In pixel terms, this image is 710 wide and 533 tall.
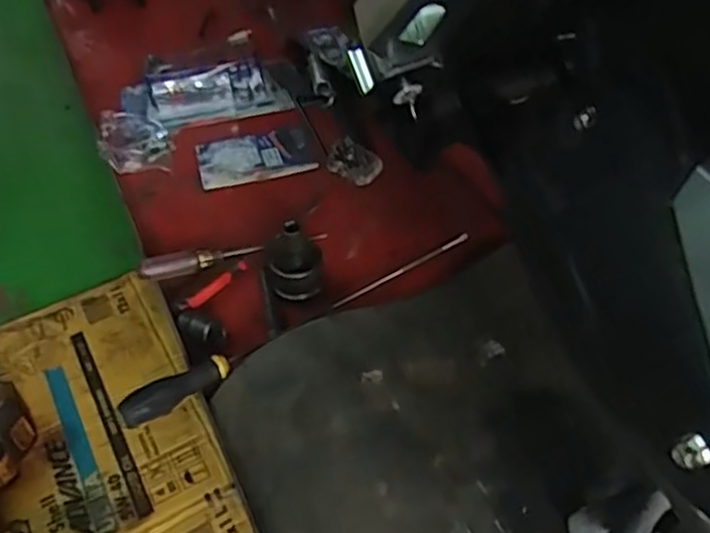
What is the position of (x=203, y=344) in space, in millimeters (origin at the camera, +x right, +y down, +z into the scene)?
(-140, 72, 661)

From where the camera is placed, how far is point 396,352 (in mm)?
624

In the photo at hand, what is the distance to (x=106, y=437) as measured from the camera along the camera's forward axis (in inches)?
29.63

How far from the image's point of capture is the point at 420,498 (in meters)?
0.529

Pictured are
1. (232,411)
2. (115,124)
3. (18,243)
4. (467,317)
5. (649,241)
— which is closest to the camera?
(649,241)

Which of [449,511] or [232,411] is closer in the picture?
[449,511]

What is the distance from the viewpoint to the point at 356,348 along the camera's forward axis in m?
0.608

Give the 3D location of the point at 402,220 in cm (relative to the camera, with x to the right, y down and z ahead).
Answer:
(5.0, -4.9, 75.8)

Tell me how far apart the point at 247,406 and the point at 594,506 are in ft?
0.895

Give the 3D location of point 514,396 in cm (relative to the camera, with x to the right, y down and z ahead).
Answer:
(13.5, 11.0, 61.7)

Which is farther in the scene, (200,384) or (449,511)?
(200,384)

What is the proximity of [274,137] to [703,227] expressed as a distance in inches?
28.65

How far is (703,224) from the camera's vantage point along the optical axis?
23.3 centimetres

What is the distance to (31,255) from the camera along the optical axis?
3.773 feet

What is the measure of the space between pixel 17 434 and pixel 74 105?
30.00 inches

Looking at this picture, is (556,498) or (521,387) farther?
(521,387)

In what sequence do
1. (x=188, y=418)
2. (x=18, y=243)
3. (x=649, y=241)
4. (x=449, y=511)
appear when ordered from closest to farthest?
(x=649, y=241) → (x=449, y=511) → (x=188, y=418) → (x=18, y=243)

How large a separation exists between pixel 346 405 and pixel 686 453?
350 mm

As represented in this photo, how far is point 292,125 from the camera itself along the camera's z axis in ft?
3.100

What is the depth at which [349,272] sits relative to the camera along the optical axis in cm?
73.6

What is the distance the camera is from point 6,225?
3.873ft

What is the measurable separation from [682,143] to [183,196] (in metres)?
0.685

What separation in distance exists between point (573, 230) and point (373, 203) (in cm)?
52.2
